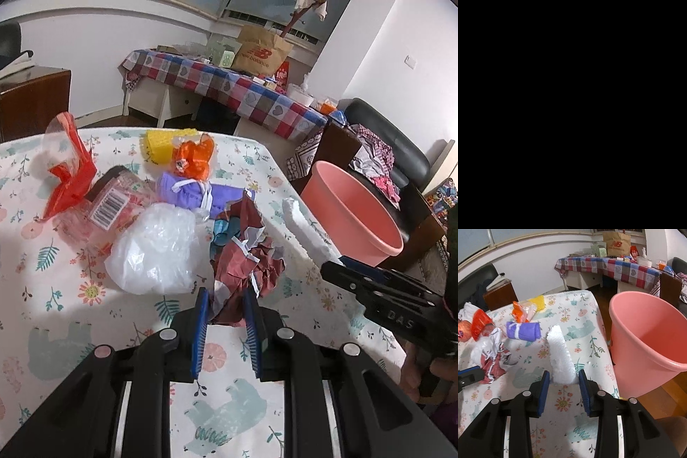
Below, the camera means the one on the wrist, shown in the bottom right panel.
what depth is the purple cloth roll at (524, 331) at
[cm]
19.5 cm.
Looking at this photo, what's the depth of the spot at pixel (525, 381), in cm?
15.0 cm.
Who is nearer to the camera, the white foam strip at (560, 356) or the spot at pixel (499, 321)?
The white foam strip at (560, 356).
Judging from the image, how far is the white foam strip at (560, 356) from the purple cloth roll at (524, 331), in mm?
108 mm.
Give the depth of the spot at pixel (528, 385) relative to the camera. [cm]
14.5 cm.
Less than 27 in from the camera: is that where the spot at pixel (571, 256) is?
No.
